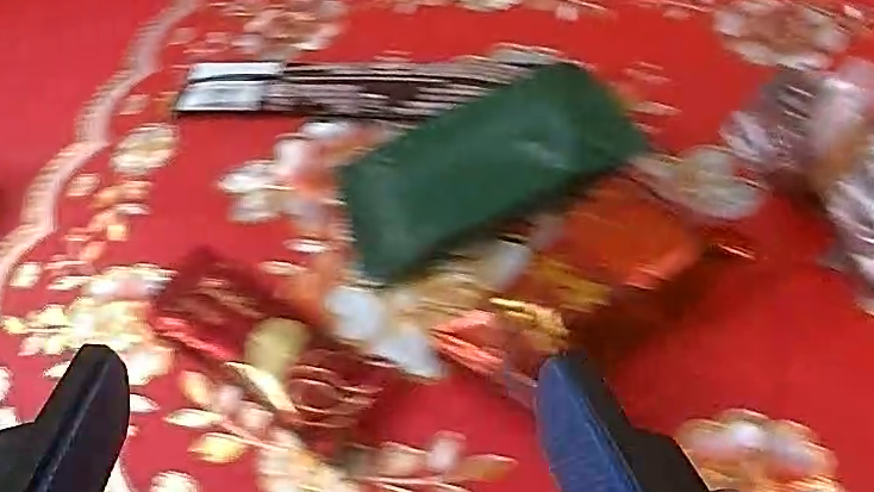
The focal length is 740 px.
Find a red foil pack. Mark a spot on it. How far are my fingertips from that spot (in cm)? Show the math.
Where the fingertips would meet: at (336, 388), depth: about 12.9 cm
Red foil pack: at (323, 386), depth: about 19.4 cm
Forward = object depth - fingertip depth = 19.4 - 12.9 = 6.5 cm
Right of the fingertips: about -0.3 cm
Down from the fingertips: about 1.8 cm
Distance = sqrt(forward^2 + right^2 + down^2) = sqrt(6.5^2 + (-0.3)^2 + 1.8^2) = 6.8 cm
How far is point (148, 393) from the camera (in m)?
0.222
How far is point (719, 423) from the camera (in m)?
0.160
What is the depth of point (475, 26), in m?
0.278
